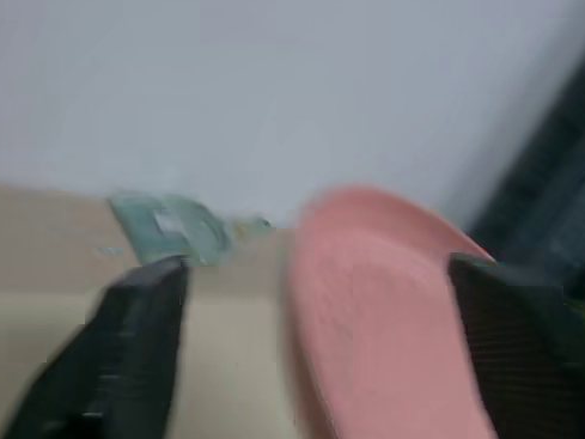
**Question:** How far does the camera sit from the point at (351,299) in metres?
**Answer:** 0.204 metres.

**Question:** I'm wondering how far the point at (372,292) is from the point at (538,360). (in metres)
**Answer:** 0.149 metres.

**Question:** Is the point at (491,293) less than 0.1 metres out from the lens? (Y/N)
**Answer:** Y.

**Question:** What depth would a depth sensor at the camera report for the point at (479,268) in metres?
**Answer:** 0.093 metres.

